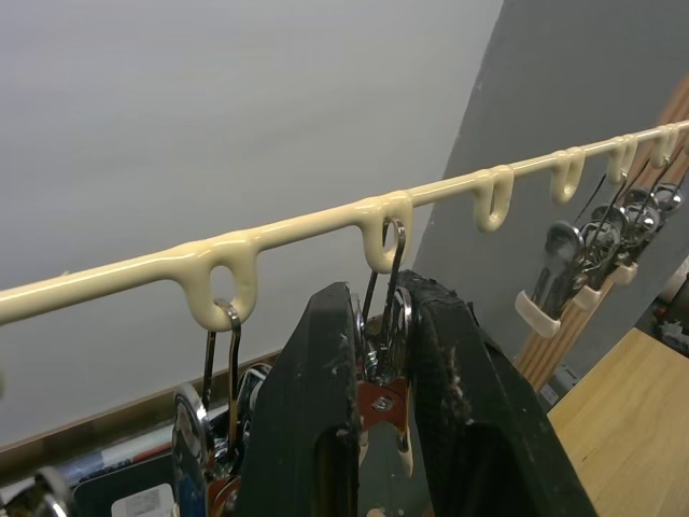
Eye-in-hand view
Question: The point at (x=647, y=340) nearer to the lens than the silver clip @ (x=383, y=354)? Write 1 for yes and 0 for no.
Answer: 0

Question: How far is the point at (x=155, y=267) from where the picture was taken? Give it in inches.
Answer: ~3.3 inches.

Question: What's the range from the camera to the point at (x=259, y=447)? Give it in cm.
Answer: ~6.0 centimetres.

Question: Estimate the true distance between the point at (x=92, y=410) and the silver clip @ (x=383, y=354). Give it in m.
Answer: ~0.936 metres.

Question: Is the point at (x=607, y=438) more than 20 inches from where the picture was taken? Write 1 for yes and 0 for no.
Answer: 0

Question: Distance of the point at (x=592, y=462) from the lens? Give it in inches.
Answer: ~13.0 inches.

